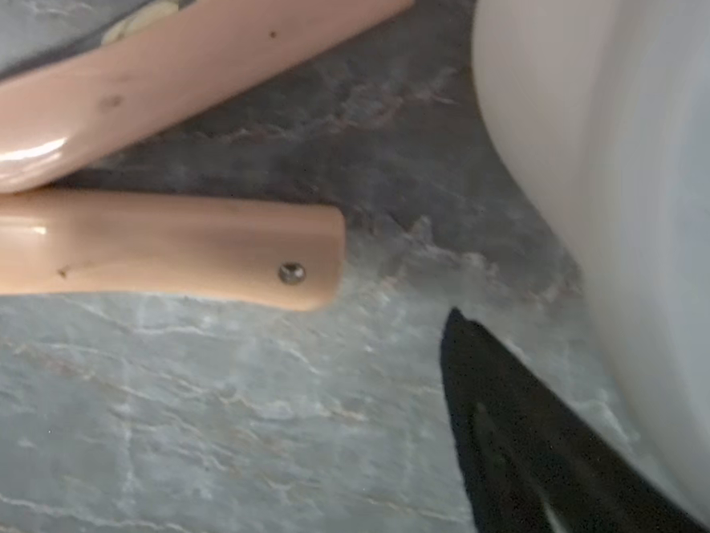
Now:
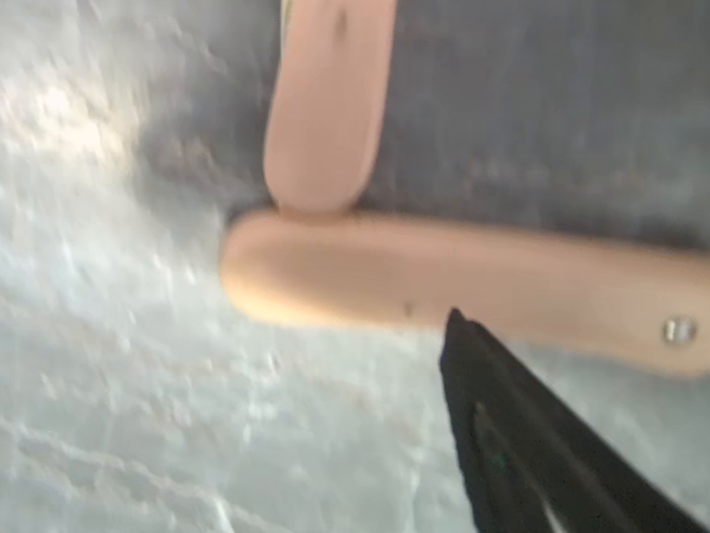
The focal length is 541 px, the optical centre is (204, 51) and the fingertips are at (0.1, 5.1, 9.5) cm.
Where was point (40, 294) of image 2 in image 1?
out of view
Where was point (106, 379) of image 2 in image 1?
out of view
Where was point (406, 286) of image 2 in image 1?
[66, 253]
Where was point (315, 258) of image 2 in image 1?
out of view
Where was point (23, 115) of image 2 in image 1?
out of view
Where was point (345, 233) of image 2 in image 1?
[13, 210]
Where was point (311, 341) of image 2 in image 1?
[12, 317]
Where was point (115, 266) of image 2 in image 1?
out of view
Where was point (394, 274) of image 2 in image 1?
[55, 243]
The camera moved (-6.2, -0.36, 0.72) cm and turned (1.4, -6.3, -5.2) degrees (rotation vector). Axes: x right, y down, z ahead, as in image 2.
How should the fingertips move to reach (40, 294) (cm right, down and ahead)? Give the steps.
In image 1: out of view, so can't triangulate
Depth ≈ 14.0 cm
Right of the camera ≈ -4.3 cm
Down from the camera ≈ 5.9 cm
Offset = (right, down, depth) − fingertips = (-4.3, 5.9, 14.0) − (0.1, 5.1, 9.5) = (-4.4, 0.8, 4.5) cm
Is that point where the fingertips would close? no
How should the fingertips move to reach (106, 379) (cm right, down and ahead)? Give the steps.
In image 1: out of view, so can't triangulate
Depth ≈ 14.0 cm
Right of the camera ≈ -2.5 cm
Down from the camera ≈ 7.9 cm
Offset = (right, down, depth) − fingertips = (-2.5, 7.9, 14.0) − (0.1, 5.1, 9.5) = (-2.6, 2.8, 4.5) cm
Is that point where the fingertips would close? no
